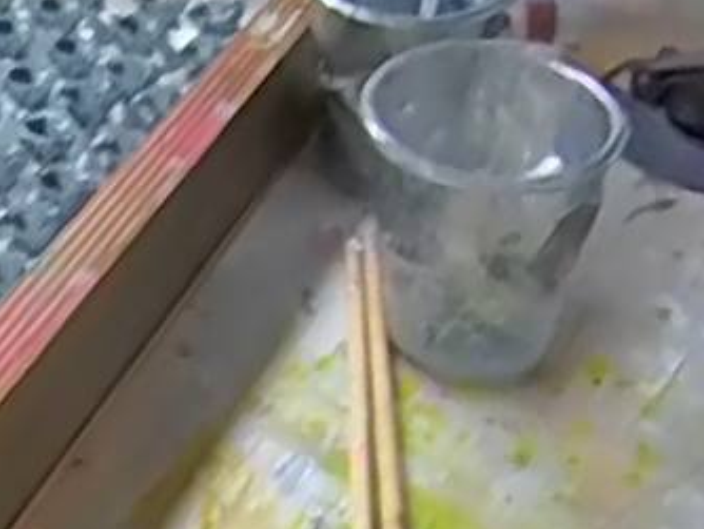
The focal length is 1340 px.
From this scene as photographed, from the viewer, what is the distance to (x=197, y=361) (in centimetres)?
37.4

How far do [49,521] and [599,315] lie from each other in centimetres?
16.7

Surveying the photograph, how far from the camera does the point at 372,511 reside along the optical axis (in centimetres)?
33.9

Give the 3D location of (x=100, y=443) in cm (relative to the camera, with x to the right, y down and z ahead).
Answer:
(-6.5, 4.6, 35.0)

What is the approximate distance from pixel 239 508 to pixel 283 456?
0.020 meters

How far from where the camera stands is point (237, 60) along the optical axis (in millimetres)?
407

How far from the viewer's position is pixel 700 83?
0.470 meters

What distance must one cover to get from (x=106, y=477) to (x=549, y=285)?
123 millimetres

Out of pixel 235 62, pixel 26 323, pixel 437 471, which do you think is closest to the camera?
pixel 26 323

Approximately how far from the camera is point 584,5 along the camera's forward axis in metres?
0.481

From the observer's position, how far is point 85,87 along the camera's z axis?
1.368ft

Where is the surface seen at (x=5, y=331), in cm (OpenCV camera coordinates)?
(-8.2, 1.6, 31.8)

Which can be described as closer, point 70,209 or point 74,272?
point 74,272

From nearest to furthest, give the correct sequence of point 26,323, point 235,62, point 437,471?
point 26,323, point 437,471, point 235,62

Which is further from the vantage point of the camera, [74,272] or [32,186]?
[32,186]

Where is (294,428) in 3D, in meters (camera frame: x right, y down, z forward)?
(-0.016, 0.044, 0.362)

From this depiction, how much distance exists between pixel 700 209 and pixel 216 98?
0.539 feet

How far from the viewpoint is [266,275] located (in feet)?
1.316

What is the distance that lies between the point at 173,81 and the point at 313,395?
134mm

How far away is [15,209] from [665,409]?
0.616 ft

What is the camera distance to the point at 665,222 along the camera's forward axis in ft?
1.426

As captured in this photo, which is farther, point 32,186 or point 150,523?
point 32,186

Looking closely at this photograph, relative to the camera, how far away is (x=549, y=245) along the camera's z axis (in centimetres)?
33.7
